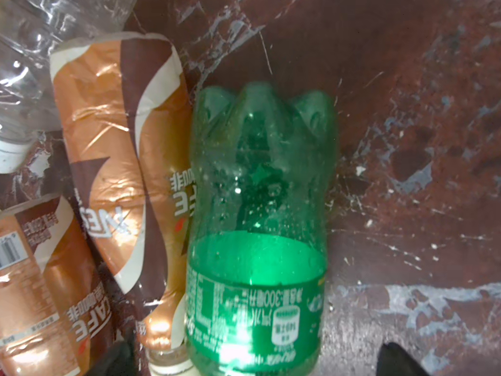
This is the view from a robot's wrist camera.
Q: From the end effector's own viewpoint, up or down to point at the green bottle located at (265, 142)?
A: Up
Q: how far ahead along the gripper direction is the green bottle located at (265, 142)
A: 4.8cm
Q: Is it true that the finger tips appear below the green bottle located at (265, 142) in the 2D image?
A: Yes
